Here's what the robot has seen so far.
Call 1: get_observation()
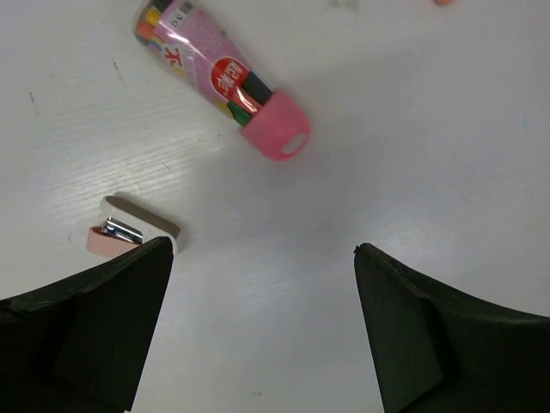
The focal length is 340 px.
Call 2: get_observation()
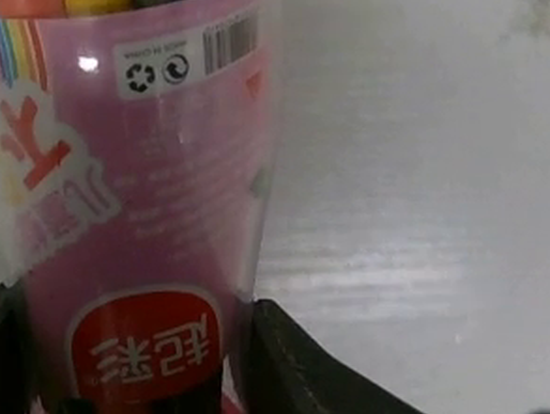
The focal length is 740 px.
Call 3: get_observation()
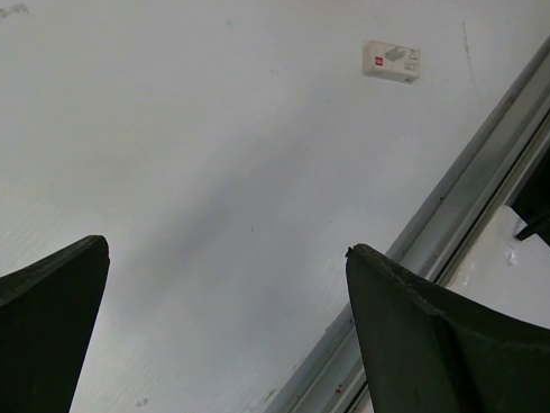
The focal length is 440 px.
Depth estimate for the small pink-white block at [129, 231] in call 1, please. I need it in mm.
Relative to the camera, the small pink-white block at [129, 231] in call 1 sits at a depth of 246 millimetres.
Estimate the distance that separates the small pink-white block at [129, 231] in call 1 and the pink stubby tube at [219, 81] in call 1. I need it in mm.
A straight line from the small pink-white block at [129, 231] in call 1 to the pink stubby tube at [219, 81] in call 1 would be 124 millimetres long.
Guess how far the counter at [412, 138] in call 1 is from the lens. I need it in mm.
The range from the camera to the counter at [412, 138] in call 1 is 279 millimetres.
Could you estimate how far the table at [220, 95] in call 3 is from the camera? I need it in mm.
The camera is separated from the table at [220, 95] in call 3 by 394 millimetres.
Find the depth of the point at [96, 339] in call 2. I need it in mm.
Seen from the camera, the point at [96, 339] in call 2 lies at a depth of 110 millimetres.
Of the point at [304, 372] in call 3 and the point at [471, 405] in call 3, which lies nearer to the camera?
Between the point at [304, 372] in call 3 and the point at [471, 405] in call 3, the lens is nearest to the point at [471, 405] in call 3.
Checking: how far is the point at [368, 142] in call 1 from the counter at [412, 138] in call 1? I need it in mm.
The distance separating the point at [368, 142] in call 1 and the counter at [412, 138] in call 1 is roughly 39 millimetres.
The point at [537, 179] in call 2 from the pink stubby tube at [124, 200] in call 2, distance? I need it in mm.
The distance from the point at [537, 179] in call 2 to the pink stubby tube at [124, 200] in call 2 is 104 millimetres.
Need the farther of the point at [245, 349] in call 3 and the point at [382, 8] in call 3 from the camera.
Of the pair the point at [245, 349] in call 3 and the point at [382, 8] in call 3, the one farther out is the point at [382, 8] in call 3.
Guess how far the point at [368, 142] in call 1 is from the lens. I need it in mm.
The depth of the point at [368, 142] in call 1 is 276 millimetres.
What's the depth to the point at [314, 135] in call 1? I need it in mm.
The point at [314, 135] in call 1 appears at a camera distance of 269 millimetres.
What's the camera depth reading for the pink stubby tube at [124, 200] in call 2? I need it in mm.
The camera is separated from the pink stubby tube at [124, 200] in call 2 by 100 millimetres.
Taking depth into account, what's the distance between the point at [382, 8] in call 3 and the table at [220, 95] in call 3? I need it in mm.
The segment joining the point at [382, 8] in call 3 and the table at [220, 95] in call 3 has a length of 203 millimetres.
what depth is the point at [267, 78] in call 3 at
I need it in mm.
The point at [267, 78] in call 3 sits 411 millimetres from the camera.
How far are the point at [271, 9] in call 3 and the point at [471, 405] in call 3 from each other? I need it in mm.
The estimated distance from the point at [471, 405] in call 3 to the point at [271, 9] in call 3 is 418 millimetres.
